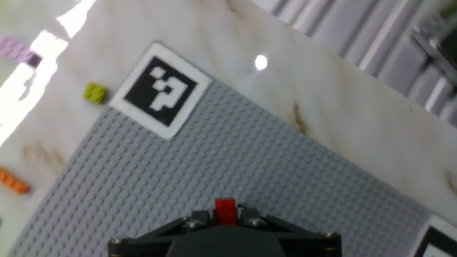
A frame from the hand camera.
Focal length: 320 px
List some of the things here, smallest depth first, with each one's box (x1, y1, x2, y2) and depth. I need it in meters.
1. orange lego brick: [0, 167, 30, 194], 0.277 m
2. lime green lego brick: [83, 82, 107, 104], 0.289 m
3. gray lego baseplate: [10, 82, 431, 257], 0.291 m
4. black and white marker: [110, 43, 212, 140], 0.300 m

